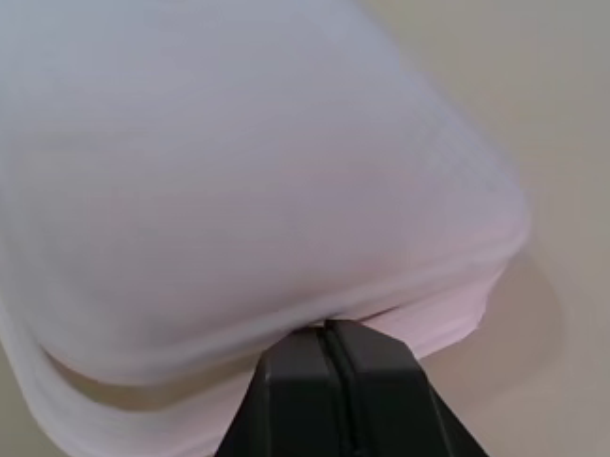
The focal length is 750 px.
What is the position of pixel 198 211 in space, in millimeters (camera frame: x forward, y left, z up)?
(95, 14, 2)

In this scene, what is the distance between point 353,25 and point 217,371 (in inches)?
2.80

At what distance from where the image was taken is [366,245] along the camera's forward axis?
0.322 ft

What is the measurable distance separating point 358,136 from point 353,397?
0.170ft

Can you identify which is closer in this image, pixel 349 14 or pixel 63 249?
pixel 63 249

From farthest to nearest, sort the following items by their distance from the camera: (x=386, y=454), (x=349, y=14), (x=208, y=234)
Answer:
(x=349, y=14) > (x=208, y=234) > (x=386, y=454)

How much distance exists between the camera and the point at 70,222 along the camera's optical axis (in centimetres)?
9.0

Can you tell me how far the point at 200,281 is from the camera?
88 millimetres

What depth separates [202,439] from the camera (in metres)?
0.100

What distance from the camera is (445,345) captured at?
0.118 m

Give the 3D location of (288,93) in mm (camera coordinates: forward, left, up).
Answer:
(115, 3, 21)

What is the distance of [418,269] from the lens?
9.9 cm

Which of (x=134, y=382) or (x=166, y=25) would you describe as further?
(x=166, y=25)

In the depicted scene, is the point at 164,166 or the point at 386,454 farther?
the point at 164,166

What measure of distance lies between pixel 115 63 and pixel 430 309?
59 millimetres

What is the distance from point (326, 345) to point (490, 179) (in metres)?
0.045

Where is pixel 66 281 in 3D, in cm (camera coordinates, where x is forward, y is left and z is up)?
(8.5, 2.8, -0.6)

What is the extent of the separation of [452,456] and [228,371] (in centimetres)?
3.4

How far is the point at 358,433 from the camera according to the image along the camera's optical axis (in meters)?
0.067

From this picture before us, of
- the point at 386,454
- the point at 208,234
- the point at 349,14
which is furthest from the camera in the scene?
the point at 349,14

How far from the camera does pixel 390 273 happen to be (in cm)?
9.7

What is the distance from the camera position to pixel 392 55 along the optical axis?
131 mm
